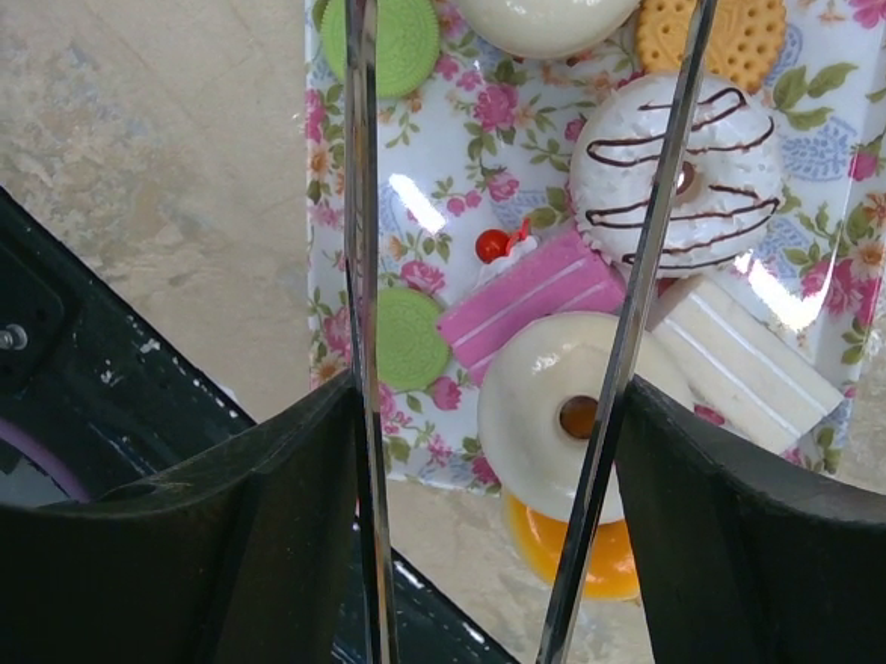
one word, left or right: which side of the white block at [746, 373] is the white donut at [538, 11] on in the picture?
Left

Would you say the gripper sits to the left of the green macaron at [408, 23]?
No

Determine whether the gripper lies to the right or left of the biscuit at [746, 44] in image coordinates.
Left

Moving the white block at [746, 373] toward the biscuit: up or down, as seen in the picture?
Up

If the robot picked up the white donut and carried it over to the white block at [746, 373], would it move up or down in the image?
Down

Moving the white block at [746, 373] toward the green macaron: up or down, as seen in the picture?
Up

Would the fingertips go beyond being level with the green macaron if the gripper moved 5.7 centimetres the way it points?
No

